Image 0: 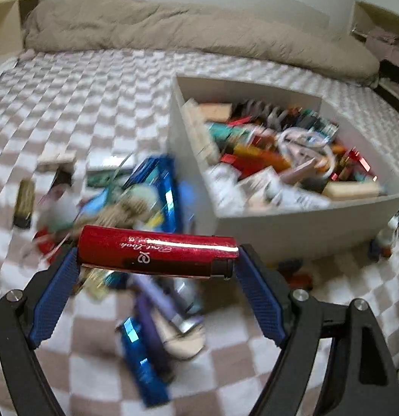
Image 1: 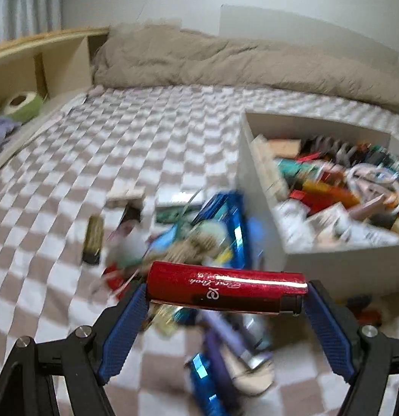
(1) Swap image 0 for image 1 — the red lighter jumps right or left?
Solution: right
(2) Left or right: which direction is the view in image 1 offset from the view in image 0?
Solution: left
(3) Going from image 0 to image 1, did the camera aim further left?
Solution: yes
